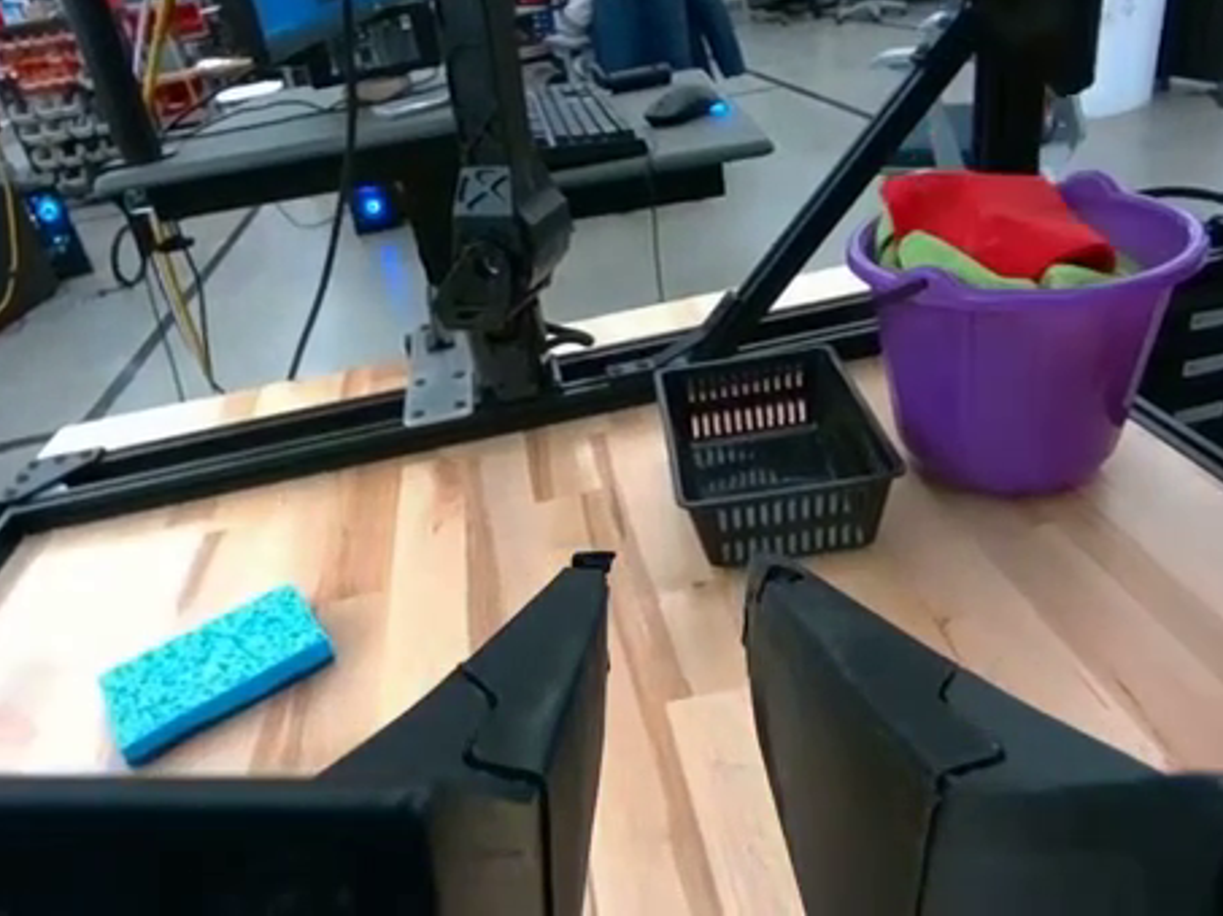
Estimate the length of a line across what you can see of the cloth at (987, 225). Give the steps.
Physical size ≈ 9.8 cm
Endpoints: (889, 217), (1099, 235)
Size in pixels = √((1099 − 889)² + (235 − 217)²) = 211 px
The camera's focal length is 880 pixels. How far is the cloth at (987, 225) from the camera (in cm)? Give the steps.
Depth = focal length × physical size ÷ size in pixels = 880 × 9.8 ÷ 211 = 40.9 cm
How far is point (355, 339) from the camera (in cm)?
295.3
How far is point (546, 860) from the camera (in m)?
0.063
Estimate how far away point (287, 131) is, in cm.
107.3
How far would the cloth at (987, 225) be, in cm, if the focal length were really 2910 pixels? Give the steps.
Depth = focal length × physical size ÷ size in pixels = 2910 × 9.8 ÷ 211 = 135.2 cm
